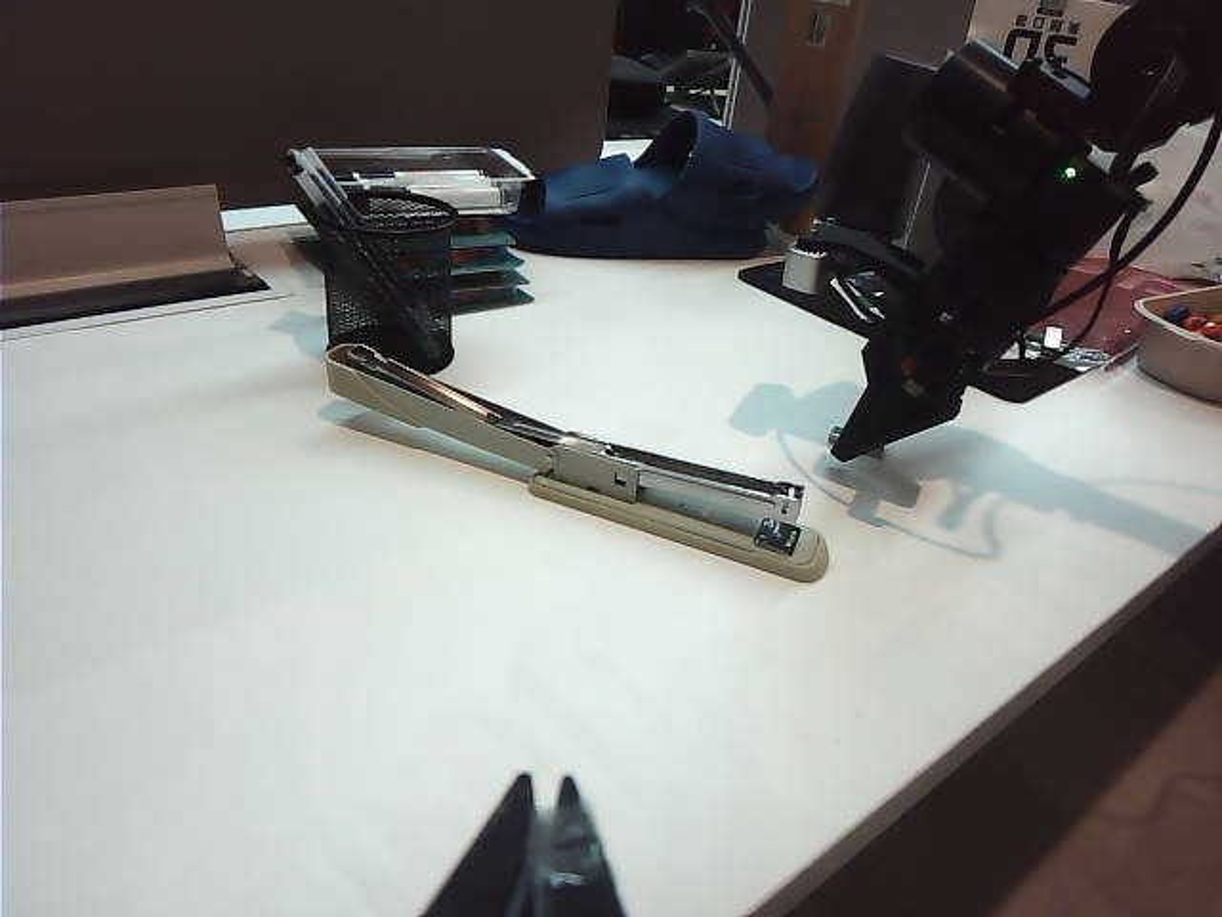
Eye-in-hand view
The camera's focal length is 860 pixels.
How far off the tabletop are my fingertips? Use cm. 18.5 centimeters
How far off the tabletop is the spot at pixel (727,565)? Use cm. 0.0 centimeters
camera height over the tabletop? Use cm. 26.8 centimeters
